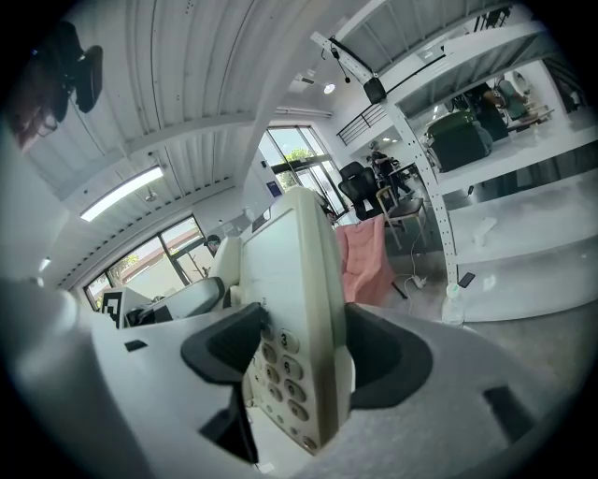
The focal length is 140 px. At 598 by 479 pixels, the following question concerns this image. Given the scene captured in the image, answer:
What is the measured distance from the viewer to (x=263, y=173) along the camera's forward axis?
12.299 ft

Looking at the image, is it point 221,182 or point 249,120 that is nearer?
point 249,120

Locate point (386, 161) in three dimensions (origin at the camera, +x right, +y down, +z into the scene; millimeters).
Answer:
(2037, -1730, 2811)

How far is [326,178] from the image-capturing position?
5.630m

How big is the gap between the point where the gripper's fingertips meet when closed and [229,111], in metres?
2.328

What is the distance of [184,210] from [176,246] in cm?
83.2

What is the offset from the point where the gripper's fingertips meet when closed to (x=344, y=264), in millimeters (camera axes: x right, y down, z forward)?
(478, 268, 1346)

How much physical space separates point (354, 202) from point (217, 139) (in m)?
2.326

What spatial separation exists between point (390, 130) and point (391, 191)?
18.292 ft

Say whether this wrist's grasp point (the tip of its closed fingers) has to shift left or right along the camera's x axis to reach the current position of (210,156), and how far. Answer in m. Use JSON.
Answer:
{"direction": "left", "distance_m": 1.559}

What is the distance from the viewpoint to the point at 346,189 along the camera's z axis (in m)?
1.847

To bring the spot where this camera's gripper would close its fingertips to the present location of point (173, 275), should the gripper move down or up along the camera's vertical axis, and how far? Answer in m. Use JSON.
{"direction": "down", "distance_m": 0.844}

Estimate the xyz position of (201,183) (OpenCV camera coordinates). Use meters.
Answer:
(-2.149, -1.097, 2.588)

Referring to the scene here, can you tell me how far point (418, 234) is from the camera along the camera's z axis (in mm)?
1399

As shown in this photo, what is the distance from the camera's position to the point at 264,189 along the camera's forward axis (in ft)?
12.056

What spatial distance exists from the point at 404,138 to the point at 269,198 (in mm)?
3516

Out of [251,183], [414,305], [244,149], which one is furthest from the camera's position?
[251,183]

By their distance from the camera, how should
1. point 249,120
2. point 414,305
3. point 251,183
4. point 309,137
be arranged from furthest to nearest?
point 309,137
point 251,183
point 249,120
point 414,305

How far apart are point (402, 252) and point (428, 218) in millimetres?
530

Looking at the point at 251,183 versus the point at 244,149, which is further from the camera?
the point at 251,183

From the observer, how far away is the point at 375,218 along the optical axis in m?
1.189

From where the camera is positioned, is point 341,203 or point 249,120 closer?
point 249,120

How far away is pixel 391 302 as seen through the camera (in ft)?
3.914

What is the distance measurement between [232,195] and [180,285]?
7.890 ft

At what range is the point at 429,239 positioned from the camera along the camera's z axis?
120.9 cm

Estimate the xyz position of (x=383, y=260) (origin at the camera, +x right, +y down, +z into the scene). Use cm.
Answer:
(65.3, 20.5, 100.1)

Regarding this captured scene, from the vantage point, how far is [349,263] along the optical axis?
4.659ft
